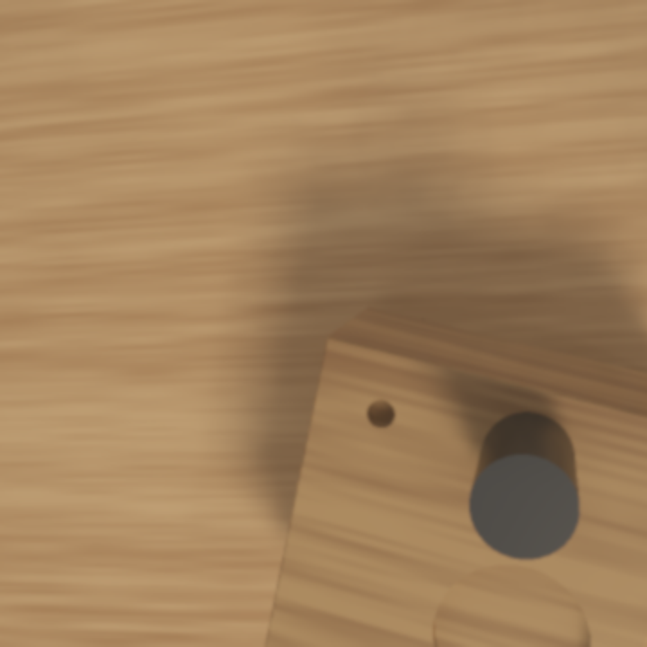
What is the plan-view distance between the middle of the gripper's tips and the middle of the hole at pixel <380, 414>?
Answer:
1 cm
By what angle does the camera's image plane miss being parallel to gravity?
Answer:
73 deg
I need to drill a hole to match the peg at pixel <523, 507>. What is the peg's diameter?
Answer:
2 cm
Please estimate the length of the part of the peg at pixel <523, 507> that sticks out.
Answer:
4 cm
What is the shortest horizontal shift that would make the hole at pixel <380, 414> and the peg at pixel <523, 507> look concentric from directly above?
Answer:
4 cm
